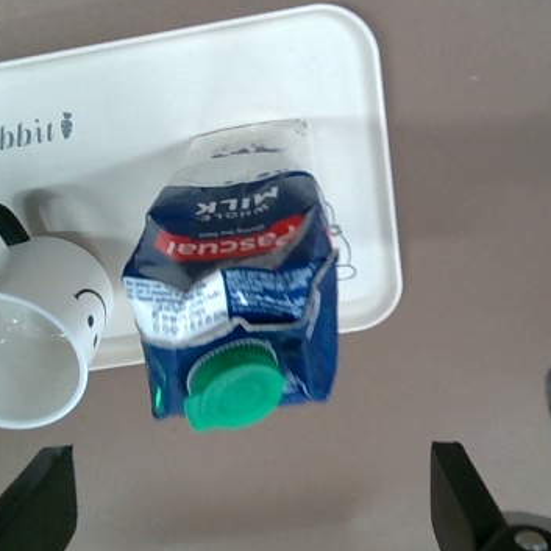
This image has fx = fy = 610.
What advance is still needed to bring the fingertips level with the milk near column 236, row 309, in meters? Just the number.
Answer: 0.042
